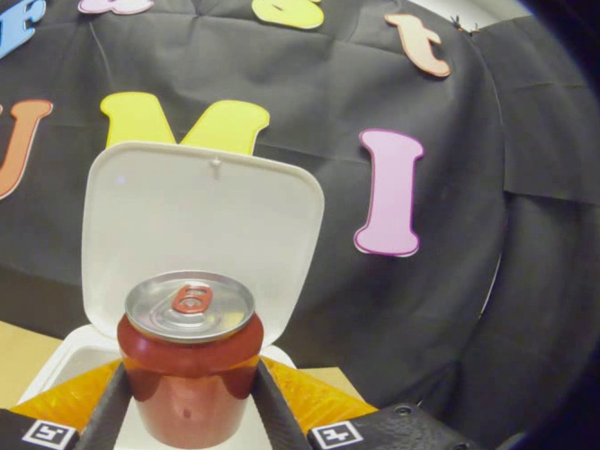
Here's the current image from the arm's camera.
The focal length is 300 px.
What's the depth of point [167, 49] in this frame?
Point [167, 49] sits about 48.9 centimeters away.
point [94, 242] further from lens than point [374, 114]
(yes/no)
No
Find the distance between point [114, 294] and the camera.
About 19.8 centimeters from the camera.
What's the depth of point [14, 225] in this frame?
37.9 centimeters from the camera.
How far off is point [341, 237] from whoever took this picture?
Around 59.4 centimeters.
